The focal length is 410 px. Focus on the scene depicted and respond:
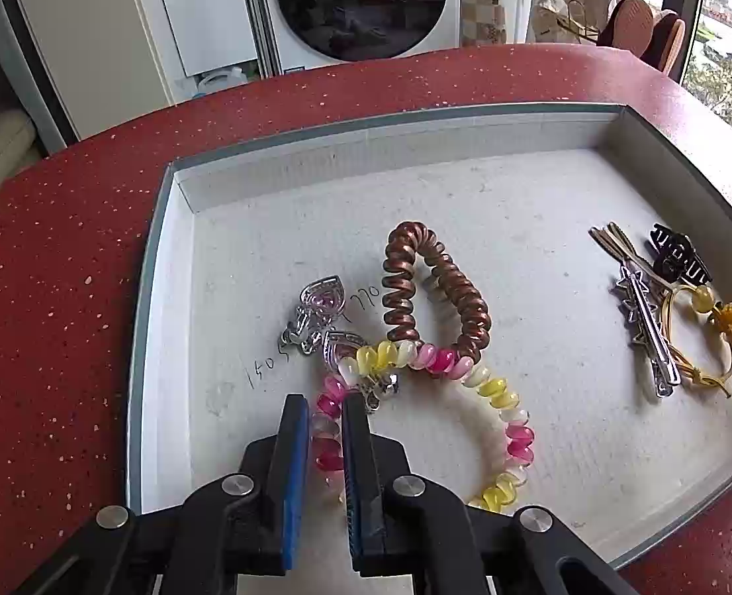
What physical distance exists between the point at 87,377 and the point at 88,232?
0.360 ft

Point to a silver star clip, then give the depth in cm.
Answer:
(647,332), 14.1 cm

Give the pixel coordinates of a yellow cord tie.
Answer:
(713, 339)

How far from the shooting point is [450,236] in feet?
0.606

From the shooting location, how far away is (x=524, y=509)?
2.77 inches

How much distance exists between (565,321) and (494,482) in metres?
0.074

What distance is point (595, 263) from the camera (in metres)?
0.173

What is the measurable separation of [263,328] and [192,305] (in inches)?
1.47

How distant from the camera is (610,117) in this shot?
0.216 metres

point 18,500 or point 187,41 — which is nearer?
point 18,500

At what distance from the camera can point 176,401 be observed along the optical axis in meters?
0.134

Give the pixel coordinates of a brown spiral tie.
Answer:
[455, 286]

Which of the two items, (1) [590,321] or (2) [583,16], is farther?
(2) [583,16]

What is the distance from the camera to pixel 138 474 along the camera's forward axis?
96 mm

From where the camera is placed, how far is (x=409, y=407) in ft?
0.448

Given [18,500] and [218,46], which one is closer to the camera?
[18,500]

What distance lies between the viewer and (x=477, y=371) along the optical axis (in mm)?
129

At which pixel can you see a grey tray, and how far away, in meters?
(164,260), 0.155 meters

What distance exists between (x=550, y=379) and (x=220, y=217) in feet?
0.571

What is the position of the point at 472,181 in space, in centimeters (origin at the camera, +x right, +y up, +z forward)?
(5.9, 6.2, 21.0)

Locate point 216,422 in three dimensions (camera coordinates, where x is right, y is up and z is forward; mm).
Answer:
(-53, -45, 136)
